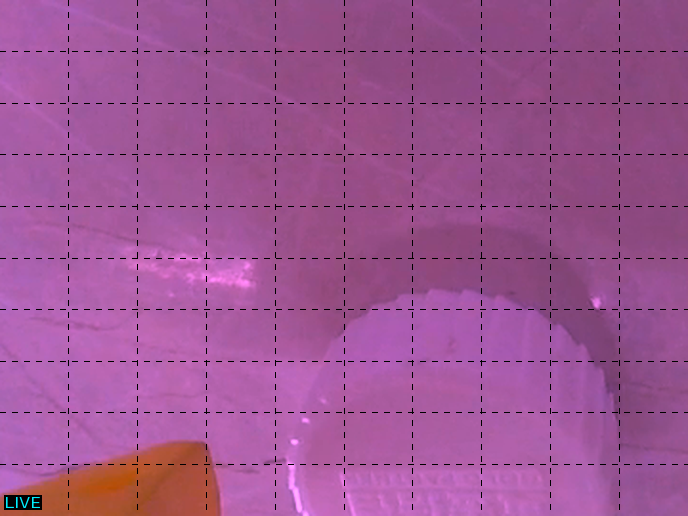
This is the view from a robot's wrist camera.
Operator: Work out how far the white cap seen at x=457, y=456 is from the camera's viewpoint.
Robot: approximately 0.089 metres
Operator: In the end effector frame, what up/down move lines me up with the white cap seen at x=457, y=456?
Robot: up 0.006 metres
